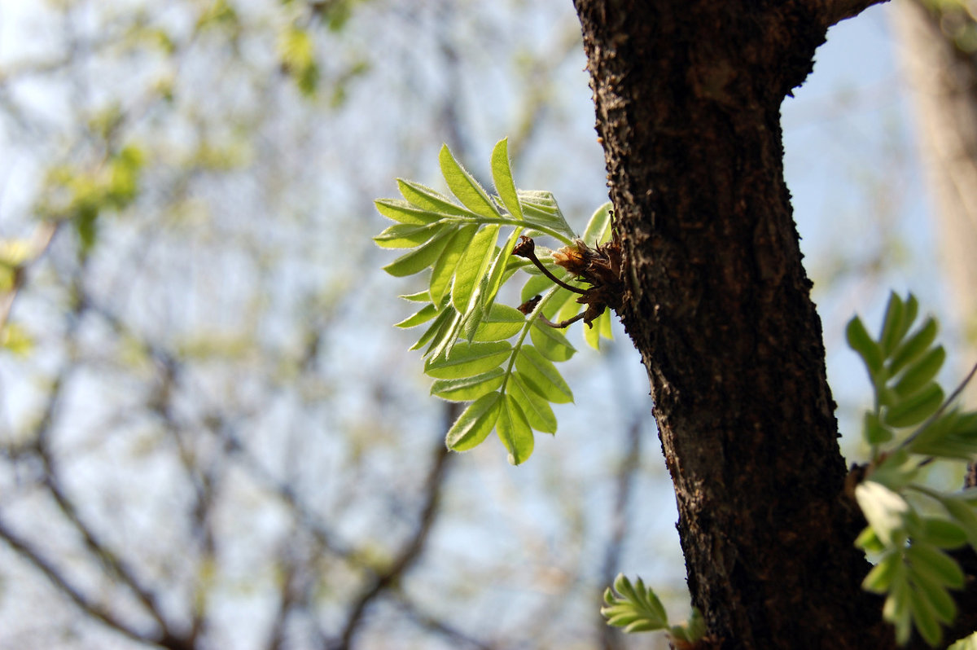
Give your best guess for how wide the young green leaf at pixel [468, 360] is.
about 1.0 cm
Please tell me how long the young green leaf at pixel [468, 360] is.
about 2.6 cm
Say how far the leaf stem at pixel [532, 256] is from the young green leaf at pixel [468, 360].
about 3.8 cm
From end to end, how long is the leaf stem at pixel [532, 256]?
about 2.3 cm
